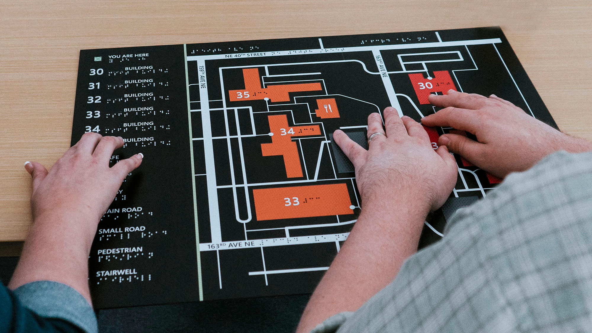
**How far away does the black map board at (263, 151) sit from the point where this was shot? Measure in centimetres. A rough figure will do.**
I'd say 66 cm.

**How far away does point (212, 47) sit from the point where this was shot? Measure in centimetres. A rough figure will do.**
I'd say 76 cm.

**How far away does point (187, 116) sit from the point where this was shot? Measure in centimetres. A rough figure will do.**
I'd say 68 cm.

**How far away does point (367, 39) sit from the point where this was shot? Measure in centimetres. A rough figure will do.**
I'd say 78 cm.

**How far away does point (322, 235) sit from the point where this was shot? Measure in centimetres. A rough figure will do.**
I'd say 60 cm.

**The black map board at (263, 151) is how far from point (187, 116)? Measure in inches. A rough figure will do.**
Around 4 in.

